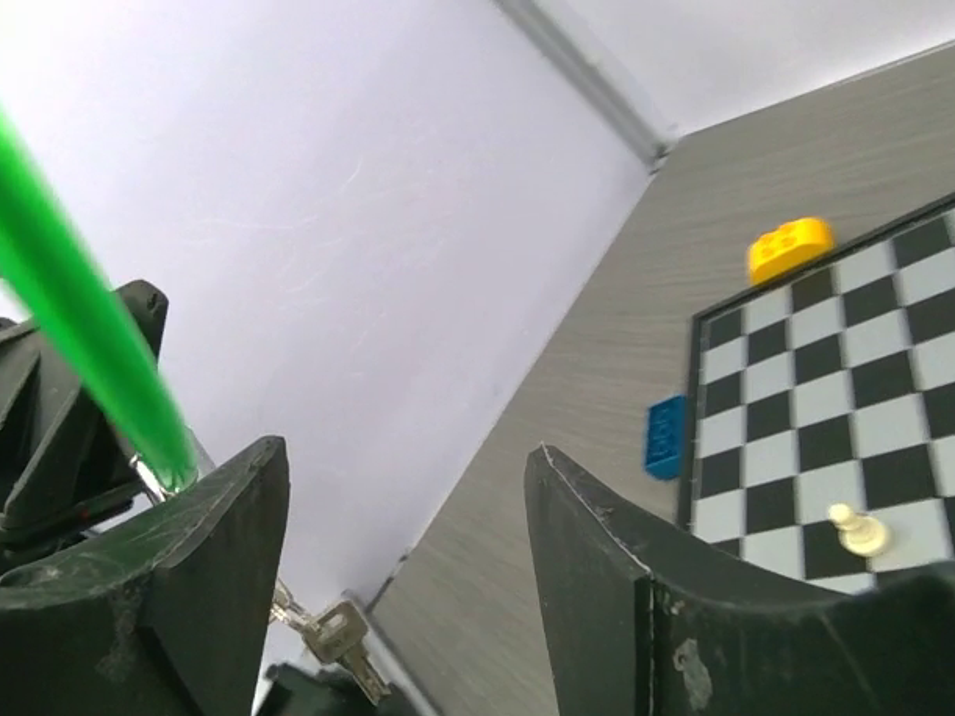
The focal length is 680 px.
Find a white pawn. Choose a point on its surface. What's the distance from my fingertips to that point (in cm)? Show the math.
Where the fingertips would meet: at (405, 454), depth ≈ 14.9 cm
White pawn: at (860, 532), depth ≈ 34.3 cm
Ahead = object depth − fingertip depth = 34.3 − 14.9 = 19.4 cm
Right of the fingertips ≈ 22.9 cm
Down from the fingertips ≈ 6.2 cm
Total distance = √(ahead² + right² + down²) = √(19.4² + 22.9² + 6.2²) = 30.6 cm
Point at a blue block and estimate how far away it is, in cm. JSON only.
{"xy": [665, 435], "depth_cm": 52.1}
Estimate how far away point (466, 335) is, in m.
0.863
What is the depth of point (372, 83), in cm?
78.7
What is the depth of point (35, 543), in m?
0.231
